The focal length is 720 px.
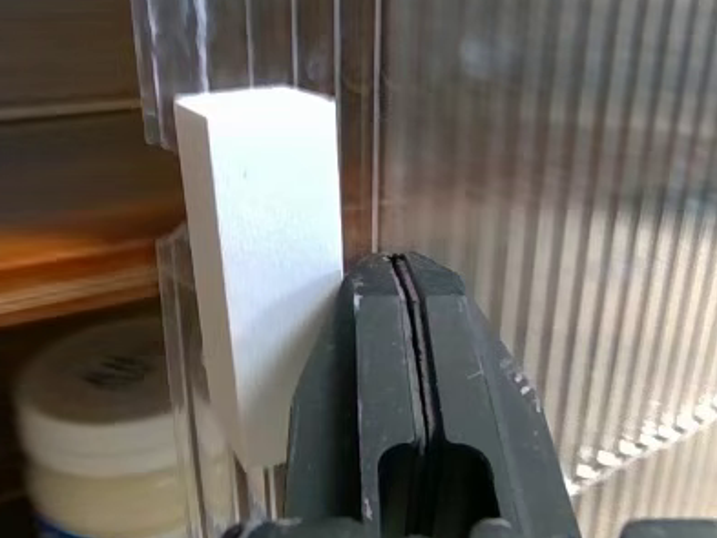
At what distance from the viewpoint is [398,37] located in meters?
0.120

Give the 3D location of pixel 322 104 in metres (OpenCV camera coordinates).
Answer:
(-0.005, -0.022, 0.096)

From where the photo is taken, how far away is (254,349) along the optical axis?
96mm

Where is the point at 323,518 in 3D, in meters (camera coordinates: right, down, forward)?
(-0.003, 0.022, 0.063)

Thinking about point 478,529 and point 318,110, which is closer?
point 478,529

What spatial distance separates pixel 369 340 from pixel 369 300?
0.010 metres

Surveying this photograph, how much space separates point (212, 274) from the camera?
0.312 feet

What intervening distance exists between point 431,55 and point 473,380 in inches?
2.74

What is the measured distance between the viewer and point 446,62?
0.128 m

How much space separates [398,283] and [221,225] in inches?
0.98

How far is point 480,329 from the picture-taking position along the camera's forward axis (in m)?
0.086

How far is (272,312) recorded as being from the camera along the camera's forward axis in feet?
0.316

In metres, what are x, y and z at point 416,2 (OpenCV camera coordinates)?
(0.010, -0.045, 0.120)

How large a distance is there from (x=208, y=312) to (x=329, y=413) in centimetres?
3.1

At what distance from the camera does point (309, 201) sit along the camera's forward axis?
3.79 inches

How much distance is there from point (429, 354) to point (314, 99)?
0.130 feet

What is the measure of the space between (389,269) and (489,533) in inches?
1.84

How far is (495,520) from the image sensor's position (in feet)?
0.208

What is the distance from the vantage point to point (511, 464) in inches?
2.70
